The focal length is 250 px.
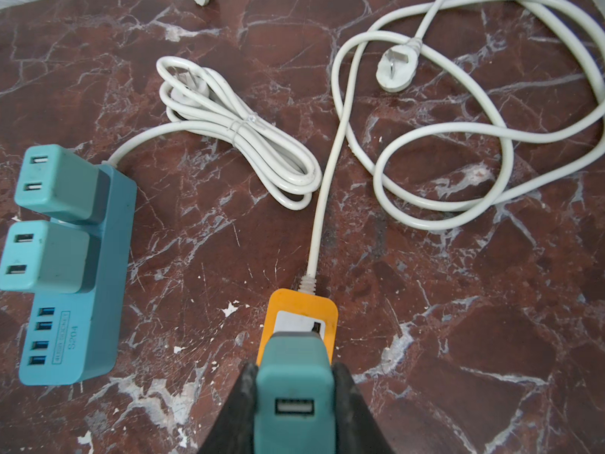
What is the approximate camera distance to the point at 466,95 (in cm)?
25.3

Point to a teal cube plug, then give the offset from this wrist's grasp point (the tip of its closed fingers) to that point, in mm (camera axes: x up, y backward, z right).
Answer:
[292,387], offset (4, 14, 0)

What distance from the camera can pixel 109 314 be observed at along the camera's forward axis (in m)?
0.197

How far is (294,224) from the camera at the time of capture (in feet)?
0.742

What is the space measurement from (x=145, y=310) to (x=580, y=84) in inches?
17.22

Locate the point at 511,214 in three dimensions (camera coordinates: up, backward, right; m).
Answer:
(0.010, -0.222, 0.175)

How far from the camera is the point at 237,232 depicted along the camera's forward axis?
226 millimetres

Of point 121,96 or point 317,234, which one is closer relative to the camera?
point 317,234

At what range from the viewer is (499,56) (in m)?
0.263

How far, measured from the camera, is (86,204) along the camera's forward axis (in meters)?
0.182

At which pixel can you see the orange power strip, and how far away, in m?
[301, 302], 0.179 m

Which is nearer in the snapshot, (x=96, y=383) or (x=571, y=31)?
(x=96, y=383)

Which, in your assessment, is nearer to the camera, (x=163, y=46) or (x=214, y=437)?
(x=214, y=437)

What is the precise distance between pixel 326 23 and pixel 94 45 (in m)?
0.269

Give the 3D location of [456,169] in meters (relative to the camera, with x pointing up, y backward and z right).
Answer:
(0.047, -0.234, 0.137)

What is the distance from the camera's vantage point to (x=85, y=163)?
0.185m

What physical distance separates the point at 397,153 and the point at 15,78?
17.00 inches

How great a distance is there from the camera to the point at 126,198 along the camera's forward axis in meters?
0.224

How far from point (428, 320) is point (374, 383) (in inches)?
2.41
